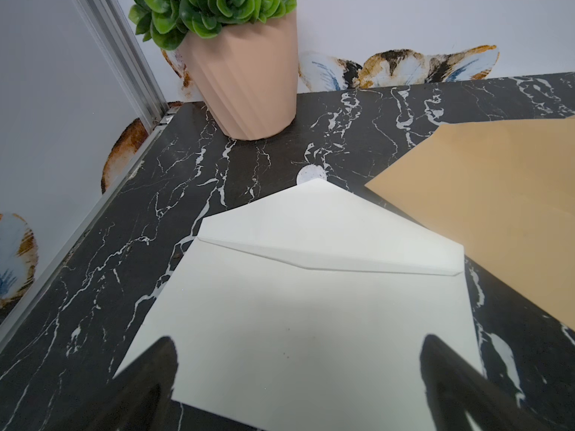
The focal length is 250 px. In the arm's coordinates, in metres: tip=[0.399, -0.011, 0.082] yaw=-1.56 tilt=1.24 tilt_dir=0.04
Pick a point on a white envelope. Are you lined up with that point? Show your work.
White envelope: pixel (311, 288)
Where the gripper would land if it went straight down: (312, 390)
Error right in the picture ≈ 0.002 m
Error up in the picture ≈ 0.057 m
Picture right, in the arm's axes = (cos(yaw), sin(yaw)) = (cos(-1.56), sin(-1.56)) = (0.011, -1.000)
Picture up, in the arm's axes = (-sin(yaw), cos(yaw)) = (1.000, 0.011)
Move = error right * picture right + error up * picture up = 0.002 * (0.011, -1.000) + 0.057 * (1.000, 0.011) = (0.057, -0.001) m
New position = tip + move = (0.399, -0.011) + (0.057, -0.001) = (0.456, -0.012) m
Distance to move = sqrt(0.057^2 + (-0.001)^2) = 0.057 m
Lined up (within 0.02 m)? 0.057 >= 0.02, so no
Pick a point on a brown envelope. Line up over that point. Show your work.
Brown envelope: pixel (548, 195)
Where the gripper would land if it went straight down: (312, 390)
Error right in the picture ≈ 0.200 m
Error up in the picture ≈ 0.120 m
Picture right, in the arm's axes = (cos(yaw), sin(yaw)) = (cos(-1.56), sin(-1.56)) = (0.011, -1.000)
Picture up, in the arm's axes = (-sin(yaw), cos(yaw)) = (1.000, 0.011)
Move = error right * picture right + error up * picture up = 0.200 * (0.011, -1.000) + 0.120 * (1.000, 0.011) = (0.122, -0.199) m
New position = tip + move = (0.399, -0.011) + (0.122, -0.199) = (0.521, -0.210) m
Distance to move = sqrt(0.122^2 + (-0.199)^2) = 0.233 m
Lined up before moving (within 0.02 m)? 0.233 >= 0.02, so no
